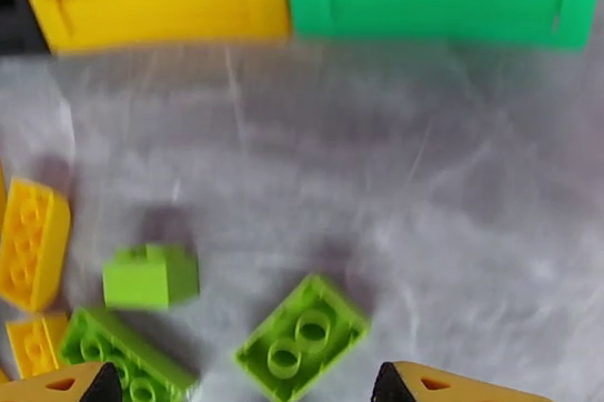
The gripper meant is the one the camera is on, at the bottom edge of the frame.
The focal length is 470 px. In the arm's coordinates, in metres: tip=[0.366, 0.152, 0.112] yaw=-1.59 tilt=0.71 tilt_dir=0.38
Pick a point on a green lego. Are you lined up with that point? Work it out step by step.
Green lego: pixel (315, 325)
Going straight down, the gripper lands at: (320, 318)
Error right in the picture ≈ -0.002 m
Error up in the picture ≈ -0.003 m
Picture right, in the arm's axes = (cos(yaw), sin(yaw)) = (cos(-1.59), sin(-1.59)) = (-0.019, -1.000)
Picture up, in the arm's axes = (-sin(yaw), cos(yaw)) = (1.000, -0.019)
Move = error right × picture right + error up × picture up = -0.002 × (-0.019, -1.000) + (-0.003) × (1.000, -0.019) = (-0.003, 0.002) m
Target = tip + move = (0.366, 0.152) + (-0.003, 0.002) = (0.363, 0.154) m
Length of the move = √((-0.003)² + 0.002²) = 0.004 m
Lined up (within 0.02 m)? 0.004 < 0.02, so yes
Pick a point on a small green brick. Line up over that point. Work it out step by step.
Small green brick: pixel (152, 275)
Going straight down, the gripper lands at: (320, 318)
Error right in the picture ≈ -0.065 m
Error up in the picture ≈ 0.016 m
Picture right, in the arm's axes = (cos(yaw), sin(yaw)) = (cos(-1.59), sin(-1.59)) = (-0.019, -1.000)
Picture up, in the arm's axes = (-sin(yaw), cos(yaw)) = (1.000, -0.019)
Move = error right × picture right + error up × picture up = -0.065 × (-0.019, -1.000) + 0.016 × (1.000, -0.019) = (0.017, 0.065) m
Target = tip + move = (0.366, 0.152) + (0.017, 0.065) = (0.383, 0.217) m
Length of the move = √(0.017² + 0.065²) = 0.067 m
Lined up already (within 0.02 m)? 0.067 ≥ 0.02, so no
